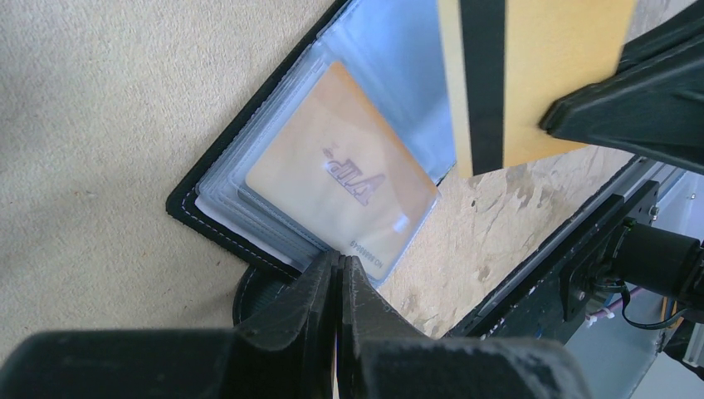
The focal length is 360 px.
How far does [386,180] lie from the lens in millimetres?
154

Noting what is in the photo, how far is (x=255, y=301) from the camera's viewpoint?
0.15 meters

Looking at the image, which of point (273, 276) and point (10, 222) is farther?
point (273, 276)

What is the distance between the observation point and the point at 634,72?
0.370 feet

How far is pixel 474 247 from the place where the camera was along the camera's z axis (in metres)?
0.24

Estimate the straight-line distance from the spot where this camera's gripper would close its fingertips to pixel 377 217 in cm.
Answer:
2.6

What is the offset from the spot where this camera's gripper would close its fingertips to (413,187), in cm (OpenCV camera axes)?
(3.4, -3.1, 1.7)

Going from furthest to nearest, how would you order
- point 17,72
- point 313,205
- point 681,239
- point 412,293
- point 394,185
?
point 681,239
point 412,293
point 394,185
point 313,205
point 17,72

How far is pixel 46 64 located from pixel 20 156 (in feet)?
0.08

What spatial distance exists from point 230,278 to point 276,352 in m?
0.11

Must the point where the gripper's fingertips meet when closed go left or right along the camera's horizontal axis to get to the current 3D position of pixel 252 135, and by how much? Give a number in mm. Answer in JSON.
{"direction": "left", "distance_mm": 27}

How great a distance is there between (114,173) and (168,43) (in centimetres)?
4.2

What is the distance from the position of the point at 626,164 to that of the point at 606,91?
0.32 m

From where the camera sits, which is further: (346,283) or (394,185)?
(394,185)

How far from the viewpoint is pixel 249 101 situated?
124 millimetres

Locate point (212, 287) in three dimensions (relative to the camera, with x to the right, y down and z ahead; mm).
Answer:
(-56, 32, 136)

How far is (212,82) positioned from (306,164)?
0.04 meters

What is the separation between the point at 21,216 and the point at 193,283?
0.05 meters

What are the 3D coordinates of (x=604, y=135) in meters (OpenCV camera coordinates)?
(0.087, -0.024, 0.125)

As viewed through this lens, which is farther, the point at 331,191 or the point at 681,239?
the point at 681,239

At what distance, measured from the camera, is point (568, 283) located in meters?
0.33

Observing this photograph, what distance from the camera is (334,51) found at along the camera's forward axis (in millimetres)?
130

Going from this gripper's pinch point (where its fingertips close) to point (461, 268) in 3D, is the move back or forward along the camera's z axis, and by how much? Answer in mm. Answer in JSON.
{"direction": "forward", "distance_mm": 89}

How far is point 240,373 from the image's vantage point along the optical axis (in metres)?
0.04

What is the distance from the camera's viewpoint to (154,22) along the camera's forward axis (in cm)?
10.3

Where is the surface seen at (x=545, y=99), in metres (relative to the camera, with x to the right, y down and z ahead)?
(0.064, -0.035, 0.121)

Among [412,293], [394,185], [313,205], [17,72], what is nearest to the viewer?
[17,72]
